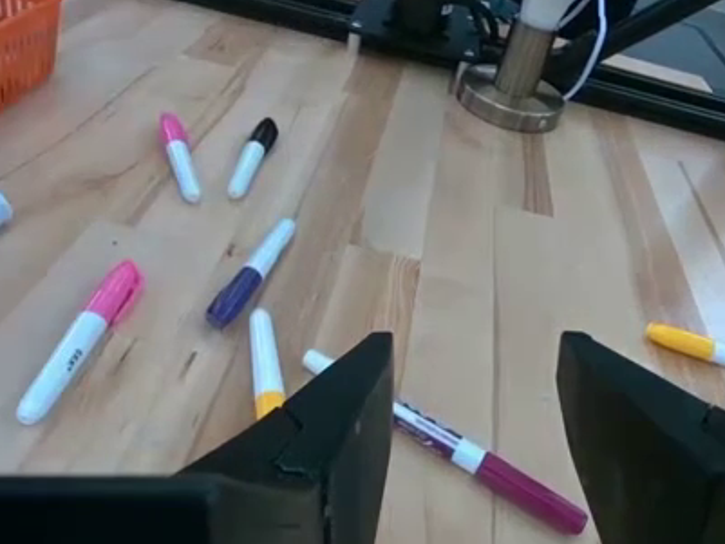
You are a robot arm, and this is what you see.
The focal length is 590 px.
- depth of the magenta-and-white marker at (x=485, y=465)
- approximately 23.8 cm
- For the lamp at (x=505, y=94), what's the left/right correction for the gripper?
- right 5.6 cm
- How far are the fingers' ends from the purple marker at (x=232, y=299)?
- approximately 19.4 cm
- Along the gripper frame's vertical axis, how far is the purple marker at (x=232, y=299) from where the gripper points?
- down 5.6 cm
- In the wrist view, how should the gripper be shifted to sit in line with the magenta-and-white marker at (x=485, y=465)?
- right 1.3 cm, then down 10.4 cm
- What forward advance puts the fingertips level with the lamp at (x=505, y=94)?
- approximately 43.2 cm
